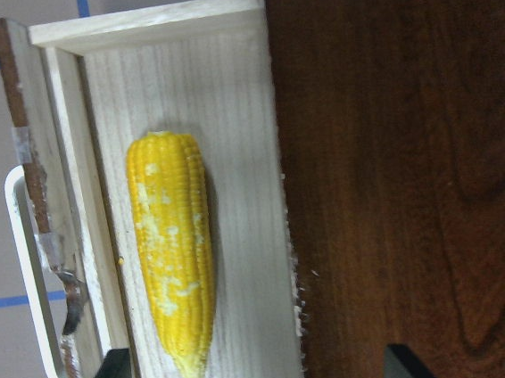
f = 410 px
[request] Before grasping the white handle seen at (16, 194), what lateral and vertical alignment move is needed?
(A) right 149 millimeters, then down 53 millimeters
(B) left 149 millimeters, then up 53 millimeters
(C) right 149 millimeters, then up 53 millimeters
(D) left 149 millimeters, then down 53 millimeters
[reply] B
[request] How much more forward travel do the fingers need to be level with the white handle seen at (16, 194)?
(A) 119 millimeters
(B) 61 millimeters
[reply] A
